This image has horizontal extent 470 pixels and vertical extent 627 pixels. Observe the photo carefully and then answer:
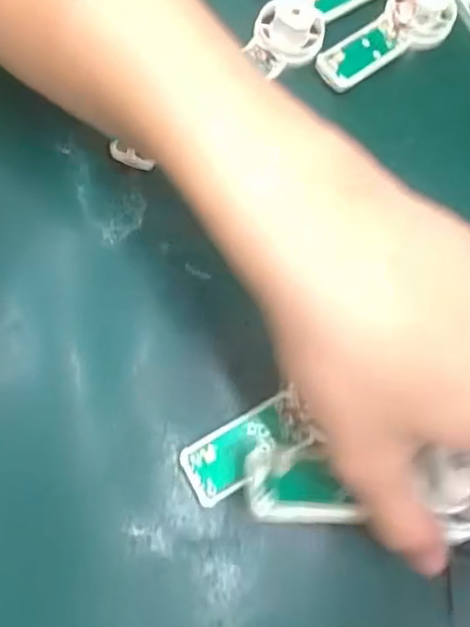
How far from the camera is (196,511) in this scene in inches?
11.55

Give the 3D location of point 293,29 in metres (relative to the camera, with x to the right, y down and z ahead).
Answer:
(0.033, -0.160, 0.333)

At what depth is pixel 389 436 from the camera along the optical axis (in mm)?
209

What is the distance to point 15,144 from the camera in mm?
320

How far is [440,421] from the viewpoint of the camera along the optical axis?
201 millimetres

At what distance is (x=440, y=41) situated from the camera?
0.36 m

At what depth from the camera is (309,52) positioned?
0.34m

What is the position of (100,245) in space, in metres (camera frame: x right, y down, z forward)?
(-0.069, -0.036, 0.317)

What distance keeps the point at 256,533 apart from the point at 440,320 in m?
0.15

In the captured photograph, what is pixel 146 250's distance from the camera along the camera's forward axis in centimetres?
31.9

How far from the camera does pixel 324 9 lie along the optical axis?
35.9 cm

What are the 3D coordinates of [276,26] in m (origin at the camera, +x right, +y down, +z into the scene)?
(0.024, -0.163, 0.336)

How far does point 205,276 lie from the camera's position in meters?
0.32
